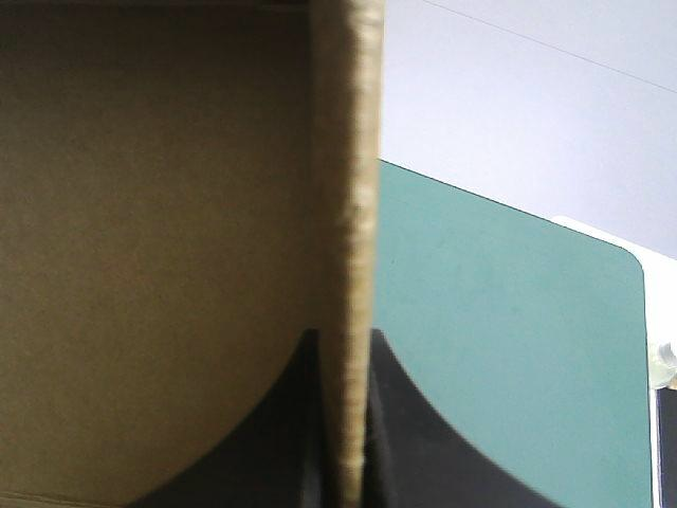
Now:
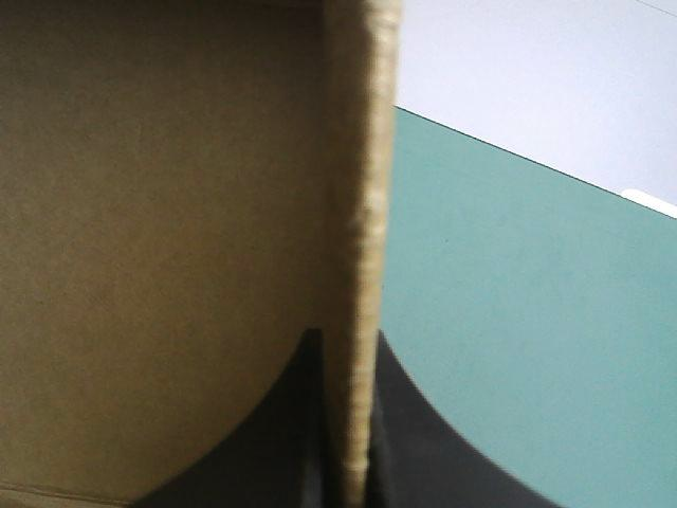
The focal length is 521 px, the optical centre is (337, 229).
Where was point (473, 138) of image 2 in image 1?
[411, 171]
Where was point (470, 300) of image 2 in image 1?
[415, 313]
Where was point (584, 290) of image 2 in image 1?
[514, 301]
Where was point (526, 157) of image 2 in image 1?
[458, 187]
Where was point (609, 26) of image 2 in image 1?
[525, 75]
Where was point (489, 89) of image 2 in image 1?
[423, 129]
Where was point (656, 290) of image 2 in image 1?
[576, 298]
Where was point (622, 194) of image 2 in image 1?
[543, 216]
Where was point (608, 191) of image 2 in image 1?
[531, 214]
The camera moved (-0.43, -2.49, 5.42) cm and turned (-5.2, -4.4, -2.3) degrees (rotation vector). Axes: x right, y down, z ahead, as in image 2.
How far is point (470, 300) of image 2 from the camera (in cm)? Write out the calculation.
Match in image 1: (415, 313)
Lens distortion: small
With the camera's turn undone = (415, 313) rotated by (5.2, 4.4, 2.3) degrees = (453, 270)
Shift in y = 270 − 300 = -30 px
Pixels from centre = 270 − 229 = 41 px
Depth = (focal length × move down − pixels from centre × move ahead) ÷ shift = (521 × (-2.49) − 41 × 5.42) ÷ (-30) = (-1297.29 − 222.22) ÷ (-30) = -1519.51 ÷ (-30) = 50.7 cm
